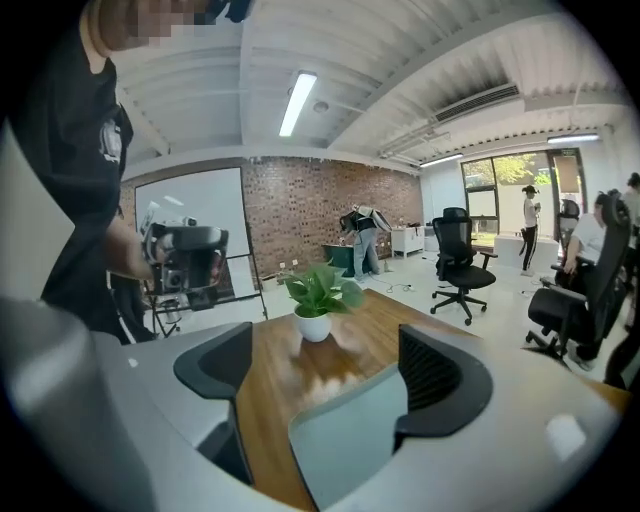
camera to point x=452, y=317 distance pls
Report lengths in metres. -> 1.20 m
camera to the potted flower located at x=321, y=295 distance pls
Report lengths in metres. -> 0.34 m
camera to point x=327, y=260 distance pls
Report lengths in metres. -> 3.19 m
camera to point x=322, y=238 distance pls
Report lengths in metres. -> 3.13 m
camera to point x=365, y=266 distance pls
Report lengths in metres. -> 2.81 m
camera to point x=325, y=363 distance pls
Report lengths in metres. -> 0.28 m
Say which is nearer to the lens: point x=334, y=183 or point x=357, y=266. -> point x=357, y=266
